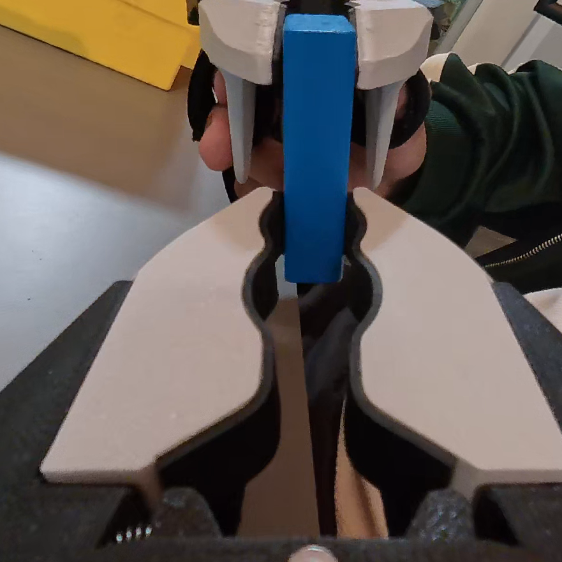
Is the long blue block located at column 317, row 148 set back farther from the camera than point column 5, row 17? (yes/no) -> No
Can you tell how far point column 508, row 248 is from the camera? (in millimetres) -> Roughly 392 mm
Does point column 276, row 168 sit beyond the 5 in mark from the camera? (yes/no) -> Yes
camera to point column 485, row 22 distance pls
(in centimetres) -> Roughly 332.7 cm
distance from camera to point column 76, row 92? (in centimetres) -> Roughly 32.9 cm
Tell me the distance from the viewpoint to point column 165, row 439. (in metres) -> Roughly 0.071 m
